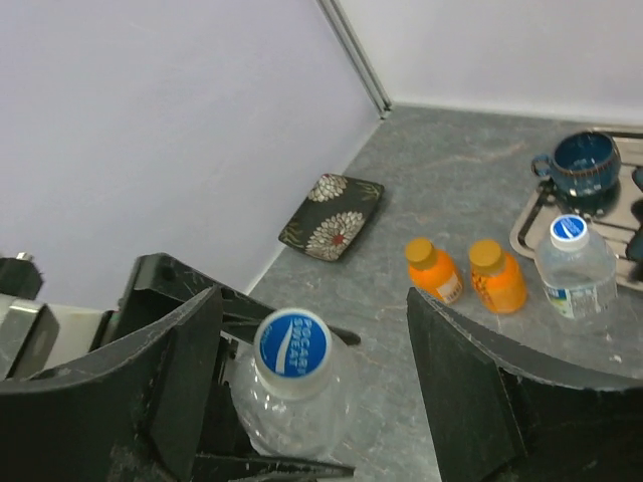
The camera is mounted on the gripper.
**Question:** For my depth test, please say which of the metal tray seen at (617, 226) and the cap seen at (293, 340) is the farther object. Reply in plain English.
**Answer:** Of the metal tray seen at (617, 226) and the cap seen at (293, 340), the one farther from the camera is the metal tray.

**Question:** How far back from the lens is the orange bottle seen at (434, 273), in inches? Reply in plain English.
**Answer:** The camera sees the orange bottle seen at (434, 273) at a depth of 21.2 in.

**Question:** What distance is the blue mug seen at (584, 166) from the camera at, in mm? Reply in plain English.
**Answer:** The z-distance from the camera to the blue mug seen at (584, 166) is 577 mm.

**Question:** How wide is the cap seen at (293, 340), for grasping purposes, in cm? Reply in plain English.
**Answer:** For the cap seen at (293, 340), the width is 2.8 cm.

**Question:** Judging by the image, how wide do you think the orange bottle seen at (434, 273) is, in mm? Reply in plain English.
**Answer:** The true width of the orange bottle seen at (434, 273) is 61 mm.

